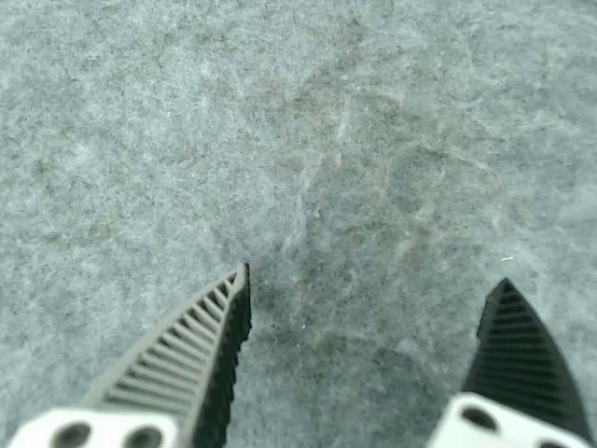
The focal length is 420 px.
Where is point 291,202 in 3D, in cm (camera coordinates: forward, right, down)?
(15.2, -0.2, -0.9)

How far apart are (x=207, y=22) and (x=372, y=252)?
0.378ft

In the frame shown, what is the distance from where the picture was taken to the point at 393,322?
0.142m

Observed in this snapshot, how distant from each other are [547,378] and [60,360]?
141mm

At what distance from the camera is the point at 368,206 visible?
0.152 m

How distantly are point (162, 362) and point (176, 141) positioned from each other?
0.095m

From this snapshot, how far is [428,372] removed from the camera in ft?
0.455

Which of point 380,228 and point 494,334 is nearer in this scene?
point 494,334

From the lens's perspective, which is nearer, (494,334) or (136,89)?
(494,334)

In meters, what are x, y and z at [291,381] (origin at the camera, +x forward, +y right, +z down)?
(0.138, -0.002, 0.050)

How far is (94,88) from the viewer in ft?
0.543

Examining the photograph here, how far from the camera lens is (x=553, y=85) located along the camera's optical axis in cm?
16.3

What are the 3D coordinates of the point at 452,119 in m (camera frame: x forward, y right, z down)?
(0.160, 0.059, -0.041)

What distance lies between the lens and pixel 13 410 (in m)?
0.136

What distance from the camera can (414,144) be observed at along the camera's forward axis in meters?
0.158

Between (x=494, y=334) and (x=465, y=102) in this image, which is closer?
(x=494, y=334)

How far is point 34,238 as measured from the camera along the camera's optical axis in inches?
5.91

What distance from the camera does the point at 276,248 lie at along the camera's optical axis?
14.8 centimetres

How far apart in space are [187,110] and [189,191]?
0.109 ft

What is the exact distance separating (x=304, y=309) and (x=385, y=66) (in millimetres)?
100

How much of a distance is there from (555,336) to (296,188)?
10.1cm
